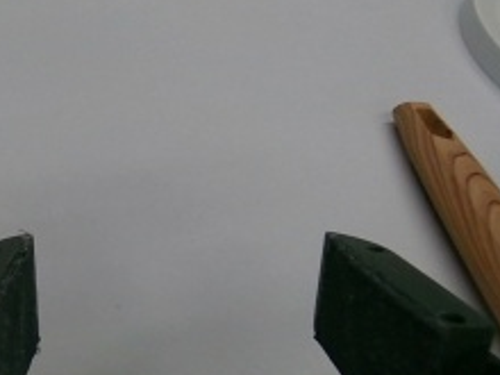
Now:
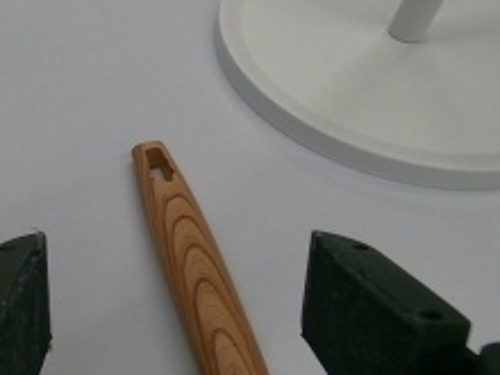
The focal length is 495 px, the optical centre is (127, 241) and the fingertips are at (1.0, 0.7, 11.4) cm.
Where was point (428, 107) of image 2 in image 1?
out of view
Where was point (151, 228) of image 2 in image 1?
[424, 183]
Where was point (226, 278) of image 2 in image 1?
out of view
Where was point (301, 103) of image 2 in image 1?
out of view
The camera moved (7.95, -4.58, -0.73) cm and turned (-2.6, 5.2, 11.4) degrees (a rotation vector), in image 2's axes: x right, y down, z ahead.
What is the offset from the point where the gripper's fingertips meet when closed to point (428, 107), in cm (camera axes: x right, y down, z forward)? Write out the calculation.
Same point in image 1: out of view, so can't triangulate
Estimated depth ≈ 24.4 cm
Right of the camera ≈ 15.0 cm
Down from the camera ≈ -6.7 cm
From the fingertips = (right, down, depth) - fingertips = (15.0, -6.7, 24.4) - (1.0, 0.7, 11.4) = (14.0, -7.4, 13.0) cm
Between the fingers? no
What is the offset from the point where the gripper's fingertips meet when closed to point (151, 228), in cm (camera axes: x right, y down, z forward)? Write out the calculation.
Same point in image 1: (424, 183)
Lens distortion: small
With the camera's turn undone = (424, 183) rotated by (2.6, -5.2, -11.4) degrees = (350, 112)
Shift in x = 350 - 151 = 199 px
Pixels from centre = 350 - 127 = 223 px
Depth = (focal length · move right - pixels from centre · move ahead) / shift = (495 · 7.95 - 223 · (-0.73)) / 199 = (3935.25 - (-162.79)) / 199 = 4098.04 / 199 = 20.6 cm
Right of the camera = (x - centre x) · depth / focal length = (151 - 127) · 20.6 / 495 = 1.0 cm
Down from the camera = (y - centre y) · depth / focal length = (228 - 241) · 20.6 / 495 = -0.5 cm
From the fingertips = (right, down, depth) - fingertips = (1.0, -0.5, 20.6) - (1.0, 0.7, 11.4) = (0.0, -1.2, 9.2) cm
Between the fingers? no
